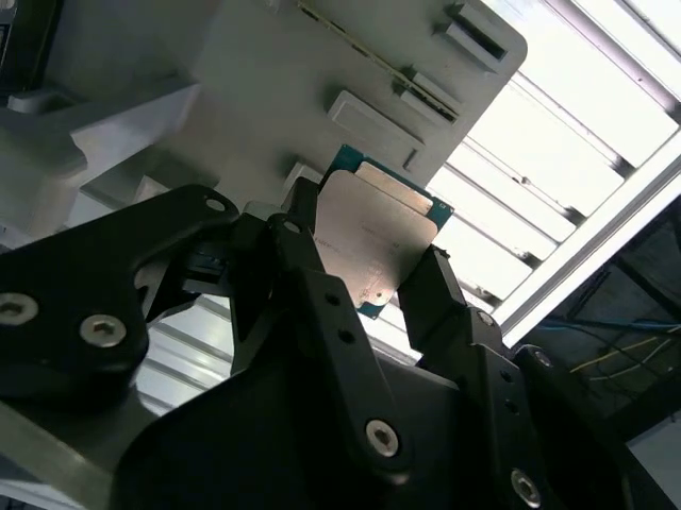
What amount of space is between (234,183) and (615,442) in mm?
226

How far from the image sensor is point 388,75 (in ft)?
0.751

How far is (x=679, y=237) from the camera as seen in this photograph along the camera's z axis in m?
1.020

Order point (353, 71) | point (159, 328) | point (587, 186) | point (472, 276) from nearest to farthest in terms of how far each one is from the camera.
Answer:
point (353, 71) < point (587, 186) < point (472, 276) < point (159, 328)

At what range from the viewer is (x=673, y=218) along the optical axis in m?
1.029

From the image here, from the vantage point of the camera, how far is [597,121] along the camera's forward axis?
247 millimetres

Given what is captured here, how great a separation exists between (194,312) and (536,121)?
0.265 metres

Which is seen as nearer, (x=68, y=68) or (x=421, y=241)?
(x=421, y=241)

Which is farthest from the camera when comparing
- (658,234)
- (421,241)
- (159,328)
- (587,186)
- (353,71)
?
(658,234)

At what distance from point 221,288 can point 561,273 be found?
26.6cm

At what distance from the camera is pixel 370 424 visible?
2.46 inches

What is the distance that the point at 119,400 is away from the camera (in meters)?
0.061

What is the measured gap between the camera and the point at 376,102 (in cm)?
23.6

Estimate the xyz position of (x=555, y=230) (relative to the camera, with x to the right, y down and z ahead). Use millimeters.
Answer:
(146, -15, 281)

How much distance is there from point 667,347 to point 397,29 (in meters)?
1.644

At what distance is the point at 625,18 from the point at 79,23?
0.289 m

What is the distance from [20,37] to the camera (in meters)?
0.213

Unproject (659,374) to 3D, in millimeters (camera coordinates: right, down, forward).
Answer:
(1110, 422, 1443)

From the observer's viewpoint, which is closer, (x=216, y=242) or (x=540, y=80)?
(x=216, y=242)

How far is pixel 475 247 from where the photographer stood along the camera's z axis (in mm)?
287

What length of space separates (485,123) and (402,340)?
169 mm

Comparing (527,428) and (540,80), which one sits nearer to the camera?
(527,428)

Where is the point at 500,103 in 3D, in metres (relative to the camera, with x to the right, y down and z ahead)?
(0.094, -0.087, 0.242)
